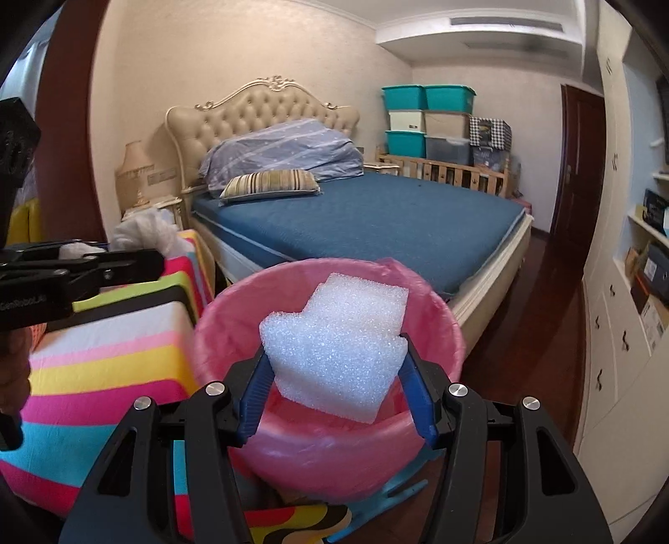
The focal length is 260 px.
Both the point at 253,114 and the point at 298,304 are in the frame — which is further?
the point at 253,114

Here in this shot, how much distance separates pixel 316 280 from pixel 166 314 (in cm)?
18.6

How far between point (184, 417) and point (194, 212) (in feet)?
6.455

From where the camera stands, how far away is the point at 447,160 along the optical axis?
2.513m

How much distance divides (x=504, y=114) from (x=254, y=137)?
3127mm

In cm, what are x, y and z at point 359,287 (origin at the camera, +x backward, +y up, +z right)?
(-14.9, -0.6, 1.3)

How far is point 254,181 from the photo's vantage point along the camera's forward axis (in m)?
1.244

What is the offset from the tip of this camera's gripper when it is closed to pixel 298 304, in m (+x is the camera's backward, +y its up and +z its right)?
(-0.182, 0.003, -0.048)

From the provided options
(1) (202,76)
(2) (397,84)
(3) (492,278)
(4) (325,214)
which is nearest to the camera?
(3) (492,278)

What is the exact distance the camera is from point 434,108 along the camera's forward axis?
2.352m

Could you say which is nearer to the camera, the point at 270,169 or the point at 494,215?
the point at 494,215

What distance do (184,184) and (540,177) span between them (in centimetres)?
389.7

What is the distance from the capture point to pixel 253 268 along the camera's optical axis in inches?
40.94

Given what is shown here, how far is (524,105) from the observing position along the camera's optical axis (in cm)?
206.7

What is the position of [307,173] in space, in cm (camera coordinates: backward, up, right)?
(-136.5, 58.0, -16.5)

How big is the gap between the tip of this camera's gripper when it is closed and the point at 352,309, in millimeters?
21

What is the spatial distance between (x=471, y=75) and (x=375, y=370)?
4.088 m

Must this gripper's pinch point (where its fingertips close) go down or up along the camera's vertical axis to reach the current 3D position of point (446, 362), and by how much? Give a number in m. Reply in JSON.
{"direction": "down", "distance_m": 0.028}

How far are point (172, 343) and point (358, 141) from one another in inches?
122.70

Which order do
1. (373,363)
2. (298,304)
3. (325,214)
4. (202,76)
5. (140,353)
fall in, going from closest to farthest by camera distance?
(373,363) → (140,353) → (298,304) → (325,214) → (202,76)

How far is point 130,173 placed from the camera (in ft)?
4.289

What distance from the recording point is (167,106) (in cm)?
136.0

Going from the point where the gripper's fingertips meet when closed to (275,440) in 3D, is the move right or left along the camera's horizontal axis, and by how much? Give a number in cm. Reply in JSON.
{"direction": "left", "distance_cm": 3.5}

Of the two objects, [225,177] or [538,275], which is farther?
[538,275]

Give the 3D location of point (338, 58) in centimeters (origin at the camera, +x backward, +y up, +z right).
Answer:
(-217.6, 249.0, 1.8)

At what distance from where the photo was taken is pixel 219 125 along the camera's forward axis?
1650 mm

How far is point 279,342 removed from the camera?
0.103 metres
